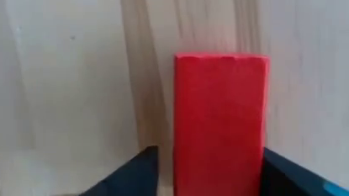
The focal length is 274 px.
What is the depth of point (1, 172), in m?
0.122
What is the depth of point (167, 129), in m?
0.119
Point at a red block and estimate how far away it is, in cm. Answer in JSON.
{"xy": [219, 143], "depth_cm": 8.8}
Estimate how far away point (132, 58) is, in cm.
11.2
